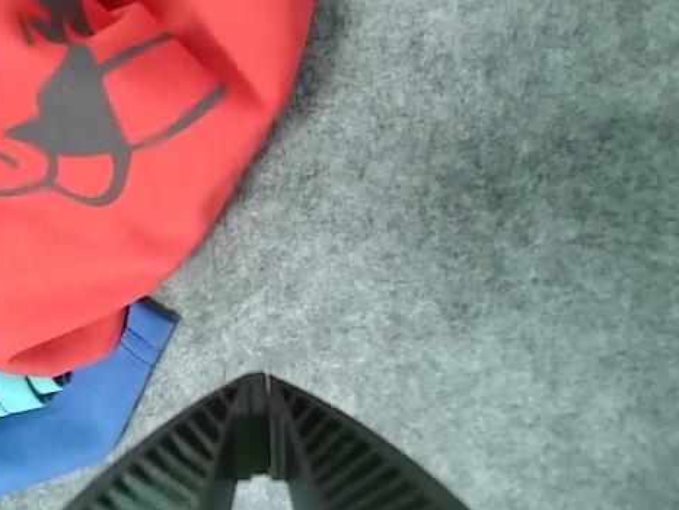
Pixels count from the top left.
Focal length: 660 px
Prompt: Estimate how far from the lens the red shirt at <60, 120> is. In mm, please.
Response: The red shirt at <60, 120> lies at roughly 151 millimeters from the camera.

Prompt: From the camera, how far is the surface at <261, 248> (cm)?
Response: Measured from the camera, the surface at <261, 248> is 21.5 centimeters away.

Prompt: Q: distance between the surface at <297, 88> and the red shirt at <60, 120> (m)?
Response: The real-world distance between the surface at <297, 88> and the red shirt at <60, 120> is approximately 0.083 meters.

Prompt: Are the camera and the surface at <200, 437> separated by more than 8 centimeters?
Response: Yes.

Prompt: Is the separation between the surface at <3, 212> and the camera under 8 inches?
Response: Yes.

